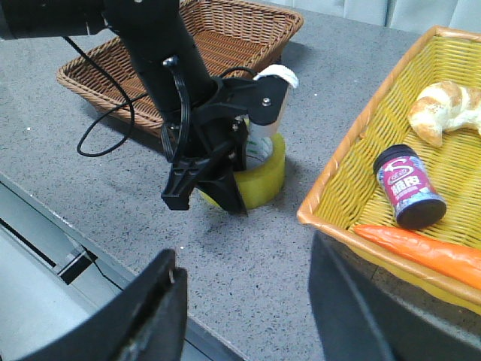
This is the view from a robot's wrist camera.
Sliding a ruler held flat across the picture from its bottom edge upward, which of the bread roll at (448, 107) or the dark can at (400, 171) does the ruler reach first? Return JSON.

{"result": "the dark can"}

If you subtract the horizontal image position of the dark can at (400, 171) from that of the tape at (259, 183), measured from the left edge, is the result positive? Return JSON.

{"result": "no"}

Switching this landscape shot to portrait by rotating it 90 degrees to the right, is the dark can at (400, 171) below or above the tape at (259, 183)? Return JSON.

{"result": "below"}

If a horizontal line swept down the image from its top edge, which would it touch first, the tape at (259, 183) or the carrot at (458, 262)? Return JSON.

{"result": "the tape"}

Which of the carrot at (458, 262) or the dark can at (400, 171) leaves more empty space between itself and the bottom of the image? Return JSON.

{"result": "the dark can"}

